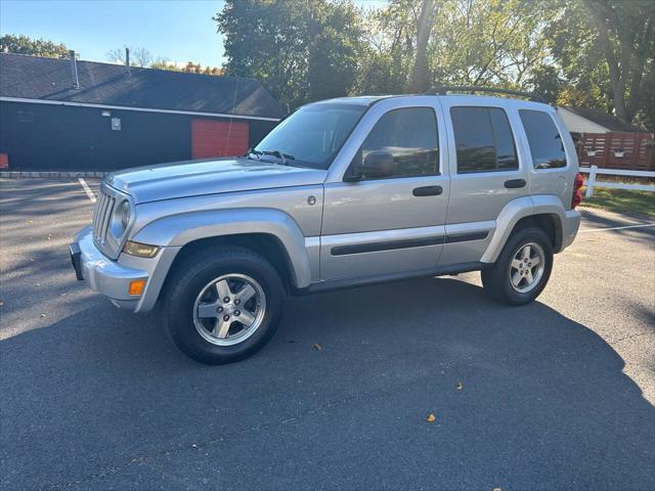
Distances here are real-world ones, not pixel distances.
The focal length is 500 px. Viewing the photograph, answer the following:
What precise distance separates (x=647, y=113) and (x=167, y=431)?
4284cm

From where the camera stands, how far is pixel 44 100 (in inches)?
781

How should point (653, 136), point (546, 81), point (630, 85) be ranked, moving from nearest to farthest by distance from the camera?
point (653, 136) → point (630, 85) → point (546, 81)

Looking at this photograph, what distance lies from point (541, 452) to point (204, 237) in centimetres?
253

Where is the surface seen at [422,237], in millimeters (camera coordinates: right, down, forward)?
(830, -67, 4375)

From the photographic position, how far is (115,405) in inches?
125

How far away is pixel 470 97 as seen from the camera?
474 centimetres

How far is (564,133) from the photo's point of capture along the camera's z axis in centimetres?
536

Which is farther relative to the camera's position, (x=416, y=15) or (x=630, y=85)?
(x=630, y=85)

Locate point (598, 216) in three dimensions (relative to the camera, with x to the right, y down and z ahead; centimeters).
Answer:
(658, -71, 1212)

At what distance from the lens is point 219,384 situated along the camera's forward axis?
349 centimetres

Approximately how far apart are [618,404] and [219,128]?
22252 mm

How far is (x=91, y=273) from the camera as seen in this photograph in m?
3.54

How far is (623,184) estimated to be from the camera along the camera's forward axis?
50.4ft

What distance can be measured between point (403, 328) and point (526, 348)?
105 centimetres

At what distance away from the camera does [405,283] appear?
5.90 metres

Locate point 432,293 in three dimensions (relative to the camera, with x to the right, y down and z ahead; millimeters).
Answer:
(1182, 536, 5621)

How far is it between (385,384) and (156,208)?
2017 millimetres

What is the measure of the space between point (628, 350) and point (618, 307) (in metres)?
1.24

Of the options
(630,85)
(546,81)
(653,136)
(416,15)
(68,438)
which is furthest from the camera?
(546,81)

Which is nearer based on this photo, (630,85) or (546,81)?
(630,85)

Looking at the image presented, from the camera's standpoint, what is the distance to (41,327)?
427cm

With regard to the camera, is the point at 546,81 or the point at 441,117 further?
the point at 546,81
